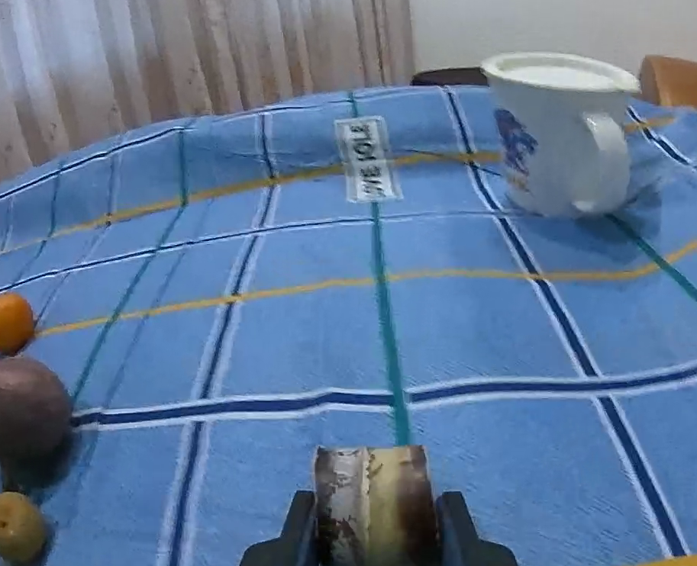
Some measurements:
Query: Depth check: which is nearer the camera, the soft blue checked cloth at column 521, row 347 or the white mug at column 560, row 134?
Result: soft blue checked cloth
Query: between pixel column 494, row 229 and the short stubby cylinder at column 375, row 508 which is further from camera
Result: pixel column 494, row 229
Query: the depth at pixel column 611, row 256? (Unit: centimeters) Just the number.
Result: 23
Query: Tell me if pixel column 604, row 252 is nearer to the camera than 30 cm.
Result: Yes
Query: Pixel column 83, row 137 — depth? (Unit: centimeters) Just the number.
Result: 116
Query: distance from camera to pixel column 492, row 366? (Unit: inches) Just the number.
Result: 7
